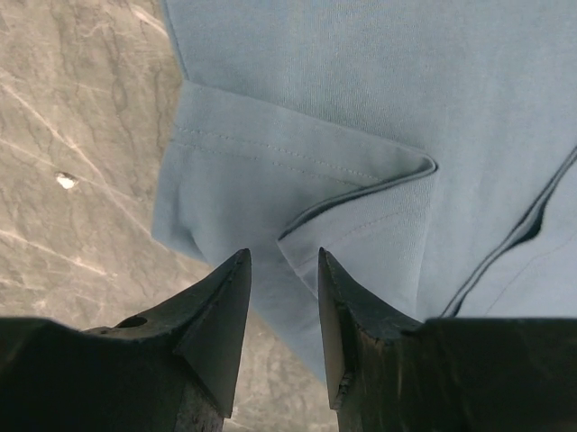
1. how far from the cloth at pixel (395, 135) are the gripper tips right now
Report lengths in centimetres.
It's 7.1 centimeters.
